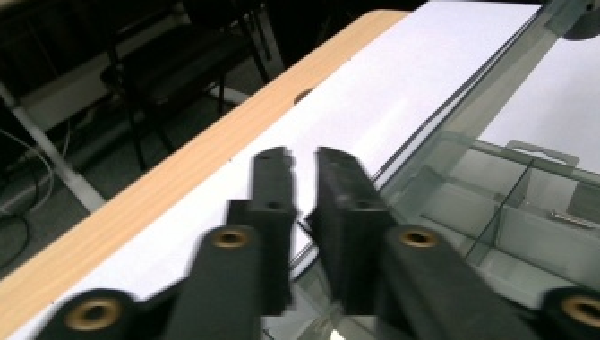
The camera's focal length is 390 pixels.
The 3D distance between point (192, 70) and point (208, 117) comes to 64 centimetres.
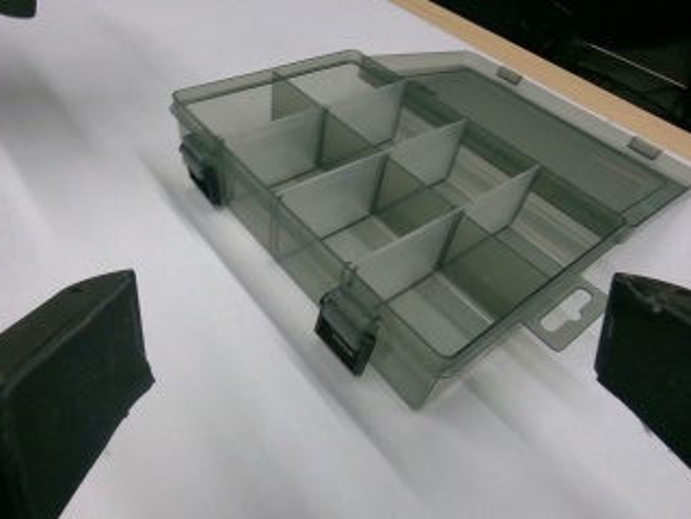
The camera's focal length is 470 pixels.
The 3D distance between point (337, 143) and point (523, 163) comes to 10 centimetres.
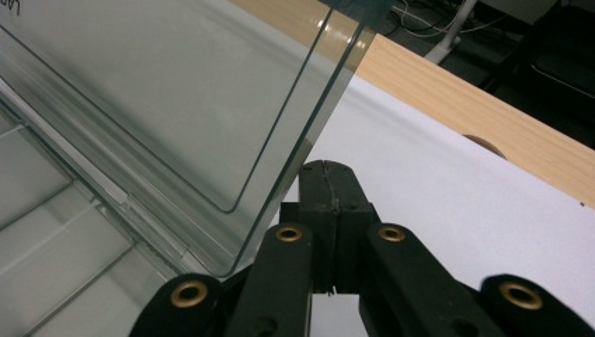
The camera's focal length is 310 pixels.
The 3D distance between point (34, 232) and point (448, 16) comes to 190 centimetres.
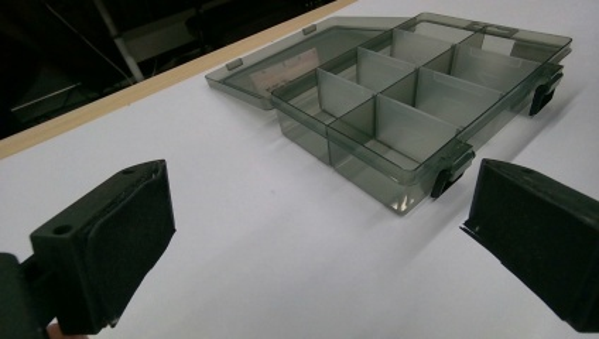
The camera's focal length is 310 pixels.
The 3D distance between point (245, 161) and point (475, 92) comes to 18 centimetres.
